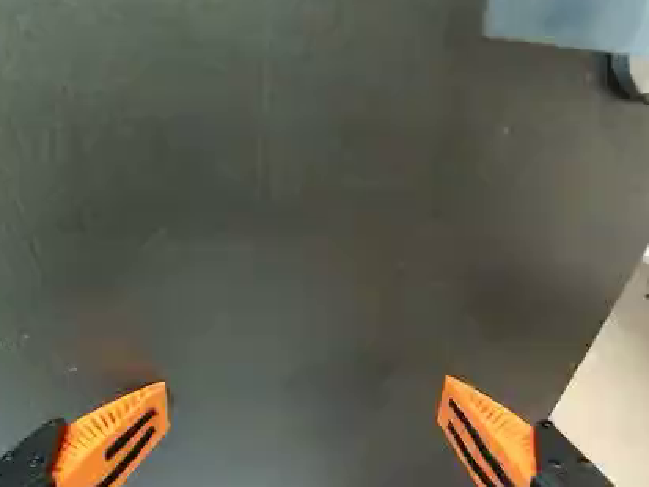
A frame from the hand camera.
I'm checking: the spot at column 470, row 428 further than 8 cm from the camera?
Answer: yes
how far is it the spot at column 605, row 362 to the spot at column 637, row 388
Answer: 10.3 cm
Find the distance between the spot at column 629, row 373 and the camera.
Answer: 86.9 cm
